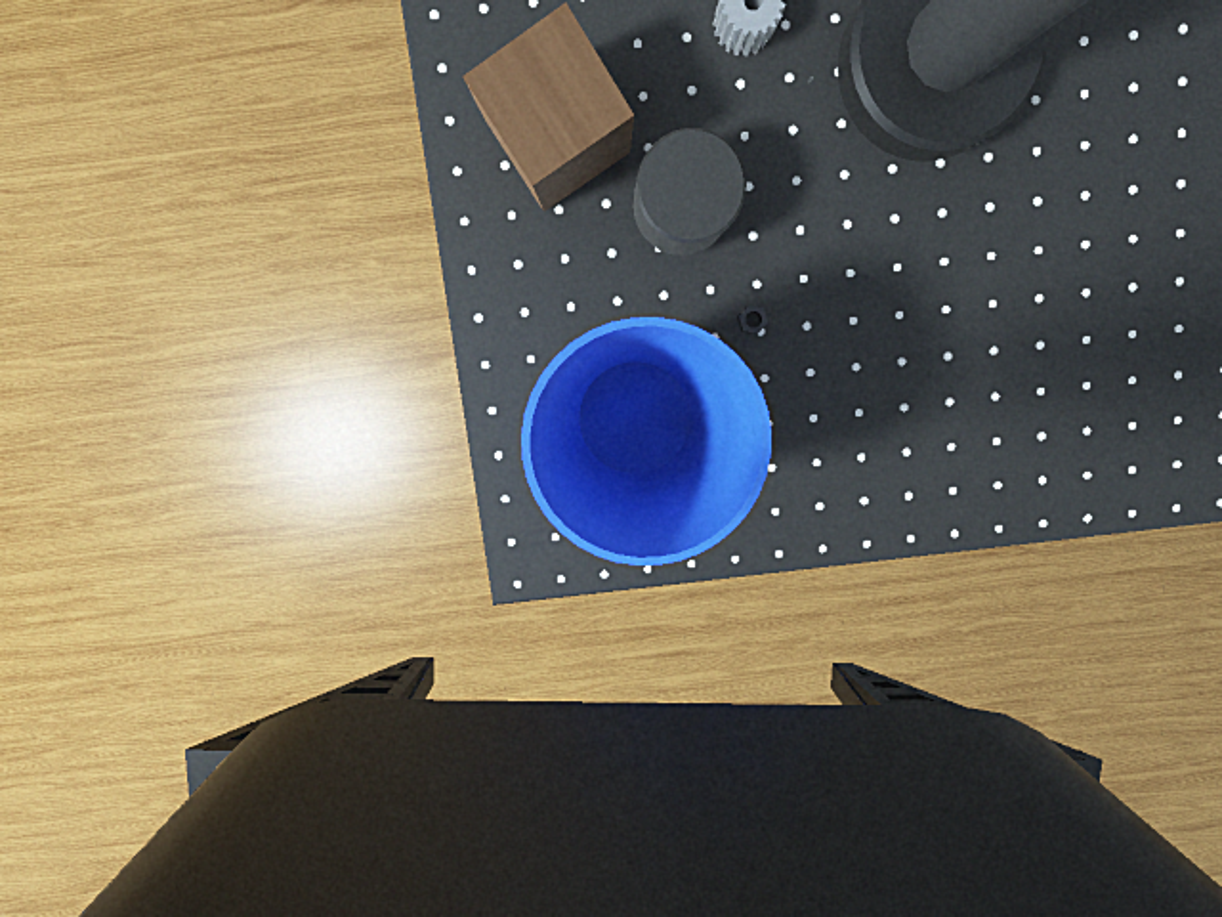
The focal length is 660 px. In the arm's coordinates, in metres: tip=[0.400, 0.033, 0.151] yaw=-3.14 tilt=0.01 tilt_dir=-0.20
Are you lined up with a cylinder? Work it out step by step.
Cylinder: pixel (688, 191)
Spot straight below the gripper: (619, 502)
Offset right in the image: about 0.025 m
Offset up in the image: about 0.148 m
Image right, in the arm's axes = (cos(yaw), sin(yaw)) = (cos(-3.14), sin(-3.14)) = (-1.000, -0.002)
Image up, in the arm's axes = (-sin(yaw), cos(yaw)) = (0.002, -1.000)
Move = offset right * image right + offset up * image up = 0.025 * (-1.000, -0.002) + 0.148 * (0.002, -1.000) = (-0.025, -0.148) m
Target = tip + move = (0.400, 0.033) + (-0.025, -0.148) = (0.375, -0.115) m
Distance to move = sqrt((-0.025)^2 + (-0.148)^2) = 0.150 m
Lined up (within 0.02 m)? 0.150 >= 0.02, so no
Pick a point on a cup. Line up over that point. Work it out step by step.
Cup: pixel (646, 442)
Spot straight below the gripper: (619, 502)
Offset right in the image: about 0.013 m
Offset up in the image: about 0.033 m
Image right, in the arm's axes = (cos(yaw), sin(yaw)) = (cos(-3.14), sin(-3.14)) = (-1.000, -0.002)
Image up, in the arm's axes = (-sin(yaw), cos(yaw)) = (0.002, -1.000)
Move = offset right * image right + offset up * image up = 0.013 * (-1.000, -0.002) + 0.033 * (0.002, -1.000) = (-0.013, -0.033) m
Target = tip + move = (0.400, 0.033) + (-0.013, -0.033) = (0.387, 0.000) m
Distance to move = sqrt((-0.013)^2 + (-0.033)^2) = 0.035 m
Lined up already (within 0.02 m)? 0.035 >= 0.02, so no
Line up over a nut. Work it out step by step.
Nut: pixel (760, 319)
Spot straight below the gripper: (619, 502)
Offset right in the image: about 0.068 m
Offset up in the image: about 0.096 m
Image right, in the arm's axes = (cos(yaw), sin(yaw)) = (cos(-3.14), sin(-3.14)) = (-1.000, -0.002)
Image up, in the arm's axes = (-sin(yaw), cos(yaw)) = (0.002, -1.000)
Move = offset right * image right + offset up * image up = 0.068 * (-1.000, -0.002) + 0.096 * (0.002, -1.000) = (-0.068, -0.096) m
Target = tip + move = (0.400, 0.033) + (-0.068, -0.096) = (0.332, -0.063) m
Distance to move = sqrt((-0.068)^2 + (-0.096)^2) = 0.118 m
Lined up already (within 0.02 m)? 0.118 >= 0.02, so no
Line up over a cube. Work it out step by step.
Cube: pixel (552, 107)
Spot straight below the gripper: (619, 502)
Offset right in the image: about -0.034 m
Offset up in the image: about 0.177 m
Image right, in the arm's axes = (cos(yaw), sin(yaw)) = (cos(-3.14), sin(-3.14)) = (-1.000, -0.002)
Image up, in the arm's axes = (-sin(yaw), cos(yaw)) = (0.002, -1.000)
Move = offset right * image right + offset up * image up = -0.034 * (-1.000, -0.002) + 0.177 * (0.002, -1.000) = (0.034, -0.177) m
Target = tip + move = (0.400, 0.033) + (0.034, -0.177) = (0.434, -0.144) m
Distance to move = sqrt(0.034^2 + (-0.177)^2) = 0.180 m
Lined up already (within 0.02 m)? 0.180 >= 0.02, so no
